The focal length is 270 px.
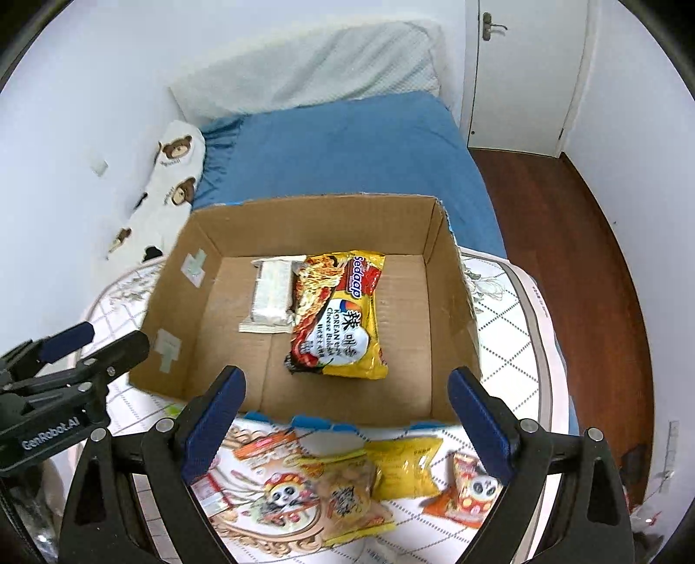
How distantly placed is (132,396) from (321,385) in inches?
12.63

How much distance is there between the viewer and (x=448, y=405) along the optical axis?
0.23 meters

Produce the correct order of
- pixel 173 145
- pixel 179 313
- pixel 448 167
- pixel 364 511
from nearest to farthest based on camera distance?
pixel 364 511 < pixel 179 313 < pixel 448 167 < pixel 173 145

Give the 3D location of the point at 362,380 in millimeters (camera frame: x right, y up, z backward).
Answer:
(19, -98, -297)

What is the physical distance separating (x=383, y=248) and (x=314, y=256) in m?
0.10

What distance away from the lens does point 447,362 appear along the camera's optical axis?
256 millimetres

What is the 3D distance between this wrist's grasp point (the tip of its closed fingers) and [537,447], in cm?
9.4

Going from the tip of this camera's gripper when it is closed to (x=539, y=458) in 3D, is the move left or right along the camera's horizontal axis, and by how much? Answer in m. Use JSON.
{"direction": "right", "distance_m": 0.053}

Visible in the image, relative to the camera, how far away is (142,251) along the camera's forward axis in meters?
0.84

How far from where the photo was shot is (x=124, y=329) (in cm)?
34.5

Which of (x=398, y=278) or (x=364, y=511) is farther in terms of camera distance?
(x=398, y=278)

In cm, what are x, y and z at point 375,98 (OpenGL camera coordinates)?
(16.1, 103.1, -112.2)

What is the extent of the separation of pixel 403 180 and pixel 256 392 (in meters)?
0.82

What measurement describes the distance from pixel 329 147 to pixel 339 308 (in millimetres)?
936

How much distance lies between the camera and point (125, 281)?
434mm

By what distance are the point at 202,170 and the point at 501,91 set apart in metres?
1.78

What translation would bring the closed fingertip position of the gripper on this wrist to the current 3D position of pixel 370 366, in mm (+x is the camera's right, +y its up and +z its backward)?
(26, -41, -152)

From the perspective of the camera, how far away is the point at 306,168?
95.4 centimetres

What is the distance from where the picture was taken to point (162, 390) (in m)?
0.26

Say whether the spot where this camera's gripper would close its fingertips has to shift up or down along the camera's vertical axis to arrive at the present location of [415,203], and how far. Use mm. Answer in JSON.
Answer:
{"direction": "up", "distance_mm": 146}

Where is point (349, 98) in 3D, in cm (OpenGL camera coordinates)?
(2.3, 107.0, -117.2)

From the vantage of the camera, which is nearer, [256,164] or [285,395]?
[285,395]

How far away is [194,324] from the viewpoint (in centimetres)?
33.8

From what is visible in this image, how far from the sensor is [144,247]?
85.1cm

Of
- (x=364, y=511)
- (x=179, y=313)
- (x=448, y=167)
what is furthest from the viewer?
(x=448, y=167)

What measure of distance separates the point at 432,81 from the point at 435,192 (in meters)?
0.87

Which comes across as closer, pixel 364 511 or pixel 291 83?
pixel 364 511
